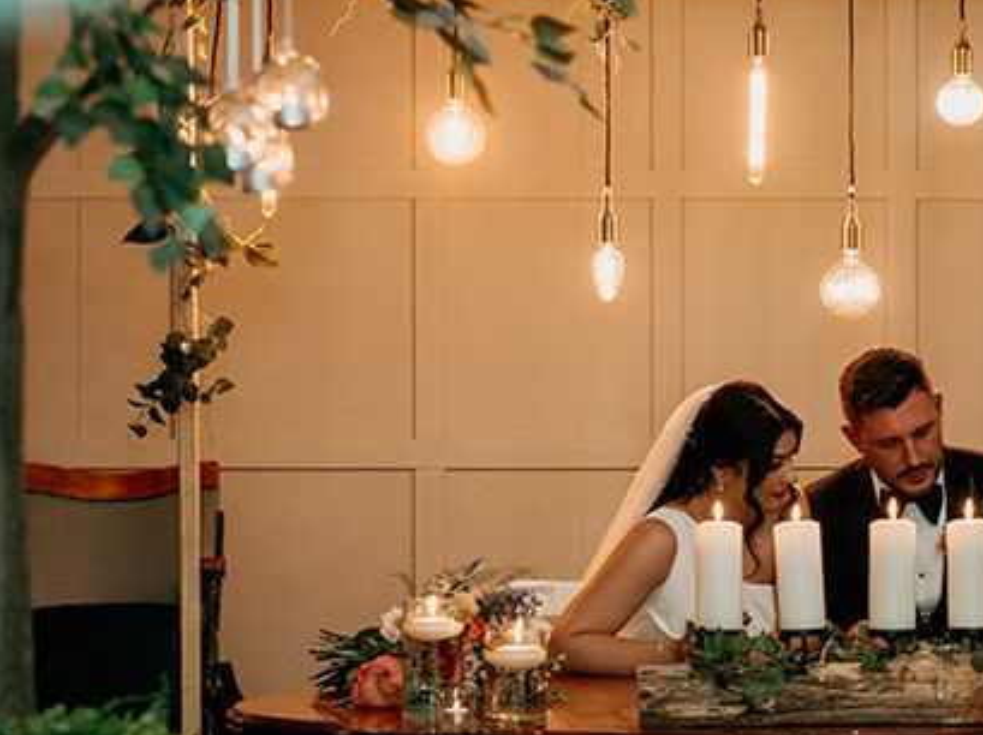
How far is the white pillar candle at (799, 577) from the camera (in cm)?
500.0
